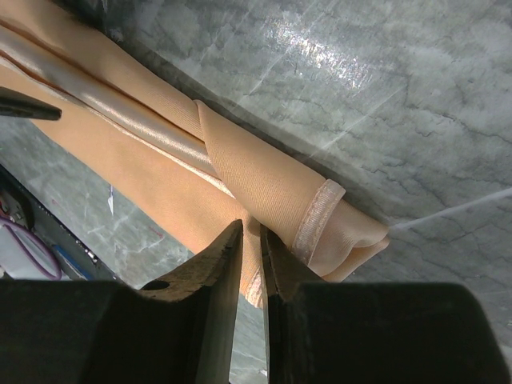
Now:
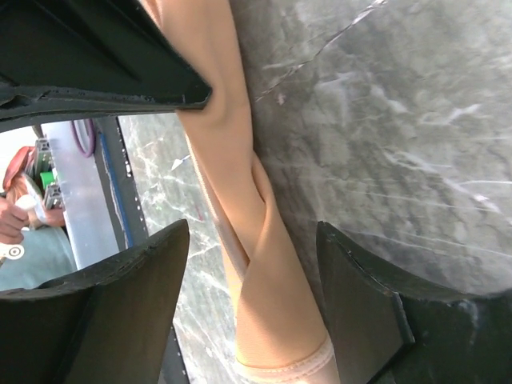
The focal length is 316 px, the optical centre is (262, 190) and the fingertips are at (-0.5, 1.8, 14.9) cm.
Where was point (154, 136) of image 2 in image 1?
[82, 199]
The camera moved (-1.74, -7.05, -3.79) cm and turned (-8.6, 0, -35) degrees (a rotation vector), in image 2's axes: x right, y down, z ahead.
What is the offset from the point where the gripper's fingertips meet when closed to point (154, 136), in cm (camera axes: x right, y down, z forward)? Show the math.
Match in image 1: (82, 199)
Lens distortion: small
Corrected for the turn = (82, 199) rotated by (8.6, 0, 35) degrees = (119, 45)
Parallax in y = 45 − 136 = -91 px
Pixels from centre = 45 − 190 = -145 px
Depth = (focal length × move down − pixels from centre × move ahead) / parallax = (316 × (-7.05) − (-145) × (-3.79)) / (-91) = (-2227.8 − 549.55) / (-91) = -2777.35 / (-91) = 30.5 cm
Right of the camera = (x − centre x) × depth / focal length = (154 − 262) × 30.5 / 316 = -10.4 cm
Down from the camera = (y − centre y) × depth / focal length = (136 − 190) × 30.5 / 316 = -5.2 cm
From the fingertips = (right, down, depth) − fingertips = (-10.4, -5.2, 30.5) − (-0.5, 1.8, 14.9) = (-9.9, -7.0, 15.6) cm
Between the fingers? no
